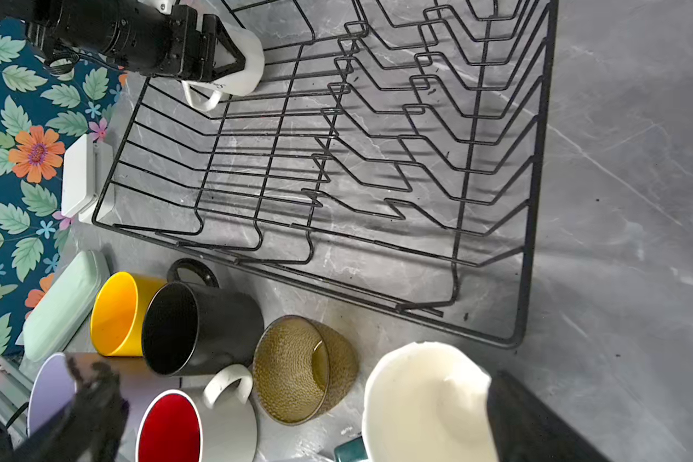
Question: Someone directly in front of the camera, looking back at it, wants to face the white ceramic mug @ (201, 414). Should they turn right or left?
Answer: right

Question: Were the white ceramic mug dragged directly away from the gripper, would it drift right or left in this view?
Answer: left

